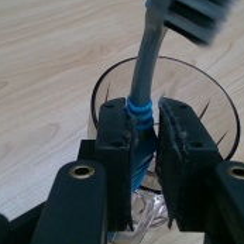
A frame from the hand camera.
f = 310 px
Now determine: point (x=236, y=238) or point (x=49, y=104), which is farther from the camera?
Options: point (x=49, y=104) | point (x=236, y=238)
point (x=49, y=104)
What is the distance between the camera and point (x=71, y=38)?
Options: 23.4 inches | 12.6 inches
12.6 inches
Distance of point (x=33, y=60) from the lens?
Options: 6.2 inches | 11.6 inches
11.6 inches
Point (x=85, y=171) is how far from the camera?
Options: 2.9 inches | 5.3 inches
2.9 inches
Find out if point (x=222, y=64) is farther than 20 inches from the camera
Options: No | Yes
No
